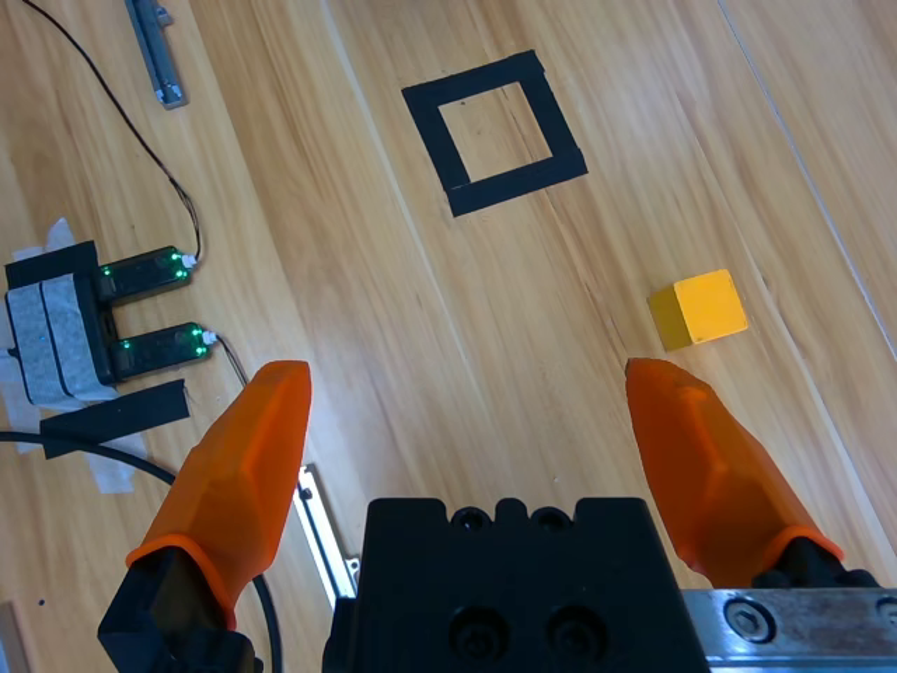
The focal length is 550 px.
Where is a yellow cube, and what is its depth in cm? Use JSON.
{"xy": [698, 309], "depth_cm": 33.6}
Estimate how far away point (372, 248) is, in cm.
36.7
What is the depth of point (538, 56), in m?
0.398
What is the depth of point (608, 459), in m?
0.358
